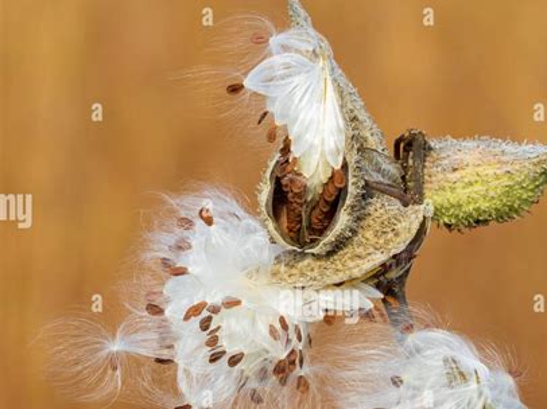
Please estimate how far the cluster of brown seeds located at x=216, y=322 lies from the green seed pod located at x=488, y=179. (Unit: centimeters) I get 14.4 centimetres.
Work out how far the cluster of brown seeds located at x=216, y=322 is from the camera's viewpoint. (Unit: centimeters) 95.0 centimetres from the camera.
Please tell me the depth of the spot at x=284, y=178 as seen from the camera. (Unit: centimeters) Depth: 94.4 centimetres.
